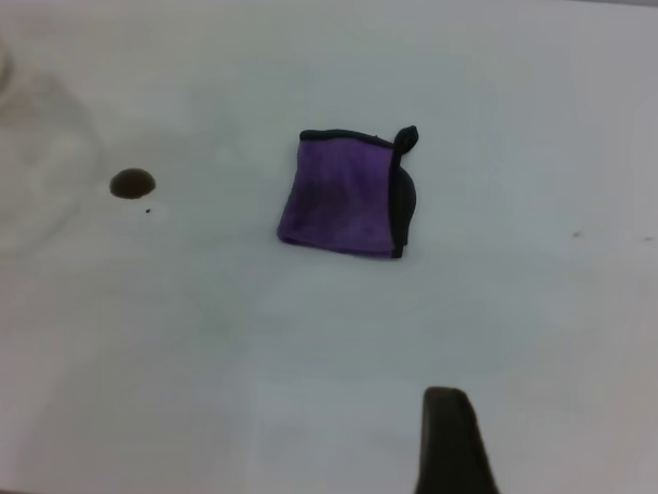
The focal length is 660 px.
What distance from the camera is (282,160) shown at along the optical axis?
1.995 feet

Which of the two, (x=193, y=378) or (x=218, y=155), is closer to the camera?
(x=193, y=378)

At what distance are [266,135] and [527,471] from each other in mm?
367

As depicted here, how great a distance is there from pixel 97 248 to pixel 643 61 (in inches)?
22.12

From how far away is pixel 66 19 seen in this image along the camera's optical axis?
711mm

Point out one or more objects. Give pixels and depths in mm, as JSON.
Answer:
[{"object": "stain", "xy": [132, 183], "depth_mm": 594}, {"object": "rag", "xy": [344, 194], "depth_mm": 580}]

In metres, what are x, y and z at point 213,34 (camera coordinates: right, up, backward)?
(-0.122, 0.225, -0.700)

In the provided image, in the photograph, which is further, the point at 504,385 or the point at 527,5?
the point at 527,5

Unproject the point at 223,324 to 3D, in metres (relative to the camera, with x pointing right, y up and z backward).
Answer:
(-0.084, -0.062, -0.519)

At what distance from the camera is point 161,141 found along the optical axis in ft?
2.037

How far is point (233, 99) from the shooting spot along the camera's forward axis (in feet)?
2.130

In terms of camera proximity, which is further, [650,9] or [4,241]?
[650,9]

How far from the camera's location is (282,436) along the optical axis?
0.471 m

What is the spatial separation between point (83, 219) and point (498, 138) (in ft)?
1.258

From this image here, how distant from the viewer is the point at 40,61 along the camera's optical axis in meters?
0.677

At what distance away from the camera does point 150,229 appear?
1.860 ft

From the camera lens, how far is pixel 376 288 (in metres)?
0.537

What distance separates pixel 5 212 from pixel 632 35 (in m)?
0.642
